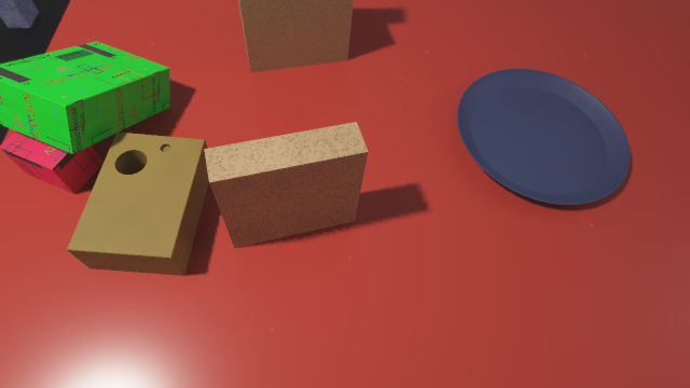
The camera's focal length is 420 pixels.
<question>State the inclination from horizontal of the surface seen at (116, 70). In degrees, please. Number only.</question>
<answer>26</answer>
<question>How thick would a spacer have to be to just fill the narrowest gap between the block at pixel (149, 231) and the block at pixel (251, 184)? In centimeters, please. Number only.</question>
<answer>2</answer>
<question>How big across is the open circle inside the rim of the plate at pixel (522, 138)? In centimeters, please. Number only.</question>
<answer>15</answer>
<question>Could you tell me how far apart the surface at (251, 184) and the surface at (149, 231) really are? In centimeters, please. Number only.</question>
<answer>9</answer>
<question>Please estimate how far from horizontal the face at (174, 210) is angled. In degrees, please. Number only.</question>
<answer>0</answer>
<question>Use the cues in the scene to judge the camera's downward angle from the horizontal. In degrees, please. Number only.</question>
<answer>59</answer>
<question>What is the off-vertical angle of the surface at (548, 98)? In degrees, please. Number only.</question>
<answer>90</answer>
